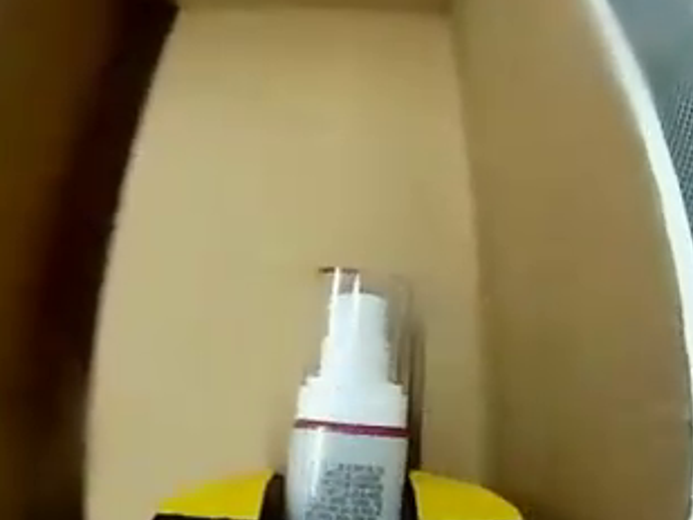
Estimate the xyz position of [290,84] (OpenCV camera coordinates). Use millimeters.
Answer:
(-21, -67, 171)

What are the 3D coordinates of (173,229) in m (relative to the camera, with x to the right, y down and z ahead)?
(-0.057, -0.010, 0.148)

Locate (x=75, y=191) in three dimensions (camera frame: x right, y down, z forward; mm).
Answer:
(-96, -24, 146)

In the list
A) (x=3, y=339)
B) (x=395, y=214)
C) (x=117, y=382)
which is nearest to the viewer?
(x=3, y=339)

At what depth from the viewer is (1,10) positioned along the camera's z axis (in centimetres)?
9.6

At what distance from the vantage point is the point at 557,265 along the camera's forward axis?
0.099m

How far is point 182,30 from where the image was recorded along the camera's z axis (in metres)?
0.180

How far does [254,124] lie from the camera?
6.43 inches

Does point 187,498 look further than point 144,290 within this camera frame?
No

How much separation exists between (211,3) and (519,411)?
0.654 ft

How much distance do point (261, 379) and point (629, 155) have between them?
0.111 meters

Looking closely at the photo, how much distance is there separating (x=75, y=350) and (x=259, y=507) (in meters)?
0.085

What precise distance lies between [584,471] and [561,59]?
3.46 inches

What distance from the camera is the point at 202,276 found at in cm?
14.3

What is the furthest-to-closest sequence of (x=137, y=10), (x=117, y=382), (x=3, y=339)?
(x=137, y=10) → (x=117, y=382) → (x=3, y=339)

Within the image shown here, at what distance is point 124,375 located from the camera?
5.16 inches

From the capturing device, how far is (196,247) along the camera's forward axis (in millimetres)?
146

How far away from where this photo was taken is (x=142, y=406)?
0.128 meters

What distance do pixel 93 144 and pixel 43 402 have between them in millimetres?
95

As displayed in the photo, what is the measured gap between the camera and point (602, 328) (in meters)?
0.078

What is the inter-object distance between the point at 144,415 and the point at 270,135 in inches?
4.05

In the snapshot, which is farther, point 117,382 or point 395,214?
point 395,214

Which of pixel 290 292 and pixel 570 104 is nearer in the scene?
pixel 570 104
